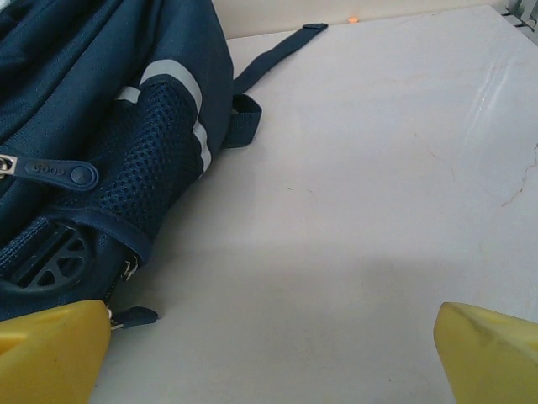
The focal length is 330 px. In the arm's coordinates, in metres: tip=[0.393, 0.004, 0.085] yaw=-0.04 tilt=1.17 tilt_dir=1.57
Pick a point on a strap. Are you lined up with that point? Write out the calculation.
Strap: at (294, 42)
Spot straight below the gripper: (287, 379)
Error right in the picture ≈ 0.019 m
Error up in the picture ≈ 0.315 m
Picture right, in the arm's axes = (cos(yaw), sin(yaw)) = (cos(-0.04), sin(-0.04)) = (0.999, -0.040)
Picture up, in the arm's axes = (-sin(yaw), cos(yaw)) = (0.040, 0.999)
Move = error right × picture right + error up × picture up = 0.019 × (0.999, -0.040) + 0.315 × (0.040, 0.999) = (0.032, 0.314) m
Target = tip + move = (0.393, 0.004) + (0.032, 0.314) = (0.425, 0.318) m
Distance to move = √(0.032² + 0.314²) = 0.316 m
Lined up (within 0.02 m)? 0.316 ≥ 0.02, so no
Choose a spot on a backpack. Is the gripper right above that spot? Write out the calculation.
Backpack: at (122, 98)
Spot straight below the gripper: (287, 379)
Error right in the picture ≈ -0.072 m
Error up in the picture ≈ 0.108 m
Picture right, in the arm's axes = (cos(yaw), sin(yaw)) = (cos(-0.04), sin(-0.04)) = (0.999, -0.040)
Picture up, in the arm's axes = (-sin(yaw), cos(yaw)) = (0.040, 0.999)
Move = error right × picture right + error up × picture up = -0.072 × (0.999, -0.040) + 0.108 × (0.040, 0.999) = (-0.068, 0.111) m
Target = tip + move = (0.393, 0.004) + (-0.068, 0.111) = (0.325, 0.115) m
Distance to move = √((-0.068)² + 0.111²) = 0.130 m
Lined up (within 0.02 m)? 0.130 ≥ 0.02, so no
